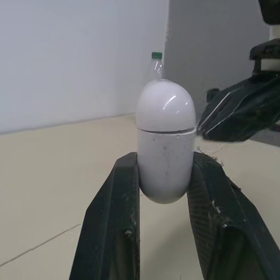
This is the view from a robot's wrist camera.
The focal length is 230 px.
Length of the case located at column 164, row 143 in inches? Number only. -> 1.8
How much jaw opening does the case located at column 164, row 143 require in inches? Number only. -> 0.8
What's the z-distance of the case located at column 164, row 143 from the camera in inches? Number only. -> 3.0
